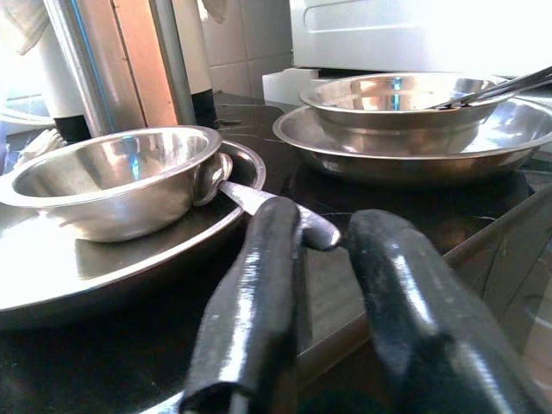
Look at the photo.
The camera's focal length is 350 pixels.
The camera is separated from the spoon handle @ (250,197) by 16.7cm.
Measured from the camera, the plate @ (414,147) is 24.0cm away.
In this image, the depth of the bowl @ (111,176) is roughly 23.9cm.
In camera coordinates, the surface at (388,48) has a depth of 41.6cm.
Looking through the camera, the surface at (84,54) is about 31.1cm away.
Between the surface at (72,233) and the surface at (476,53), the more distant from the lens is the surface at (476,53).
